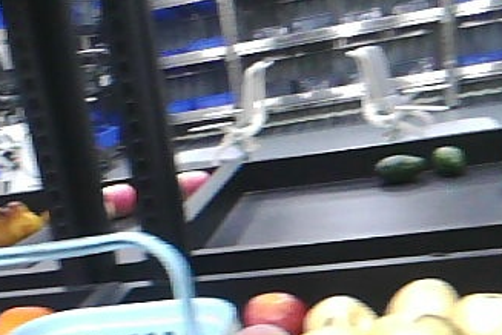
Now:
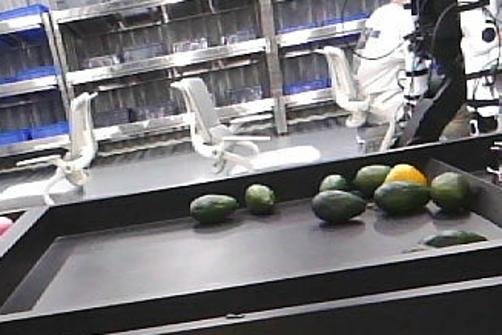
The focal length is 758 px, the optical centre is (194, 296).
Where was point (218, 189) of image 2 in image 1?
[405, 150]
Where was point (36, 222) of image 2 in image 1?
[233, 175]
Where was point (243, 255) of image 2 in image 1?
[435, 208]
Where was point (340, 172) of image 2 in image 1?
out of view
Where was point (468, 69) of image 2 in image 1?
out of view
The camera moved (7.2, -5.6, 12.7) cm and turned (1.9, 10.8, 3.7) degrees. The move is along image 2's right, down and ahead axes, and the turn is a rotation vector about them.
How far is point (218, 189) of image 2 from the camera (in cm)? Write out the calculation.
In image 1: (405, 150)
Lens distortion: small
Corrected for the turn = (405, 150) rotated by (-1.9, -10.8, -3.7) degrees = (248, 172)
Shift in x = 248 - 218 = 30 px
Pixels from centre = 248 - 194 = 54 px
Depth = (focal length * move right - pixels from centre * move ahead) / shift = (758 * 7.2 - 54 * 12.7) / 30 = (5457.6 - 685.8) / 30 = 4771.8 / 30 = 159.1 cm
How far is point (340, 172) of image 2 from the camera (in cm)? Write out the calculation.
In image 1: out of view, so can't triangulate
Depth ~ 158.6 cm
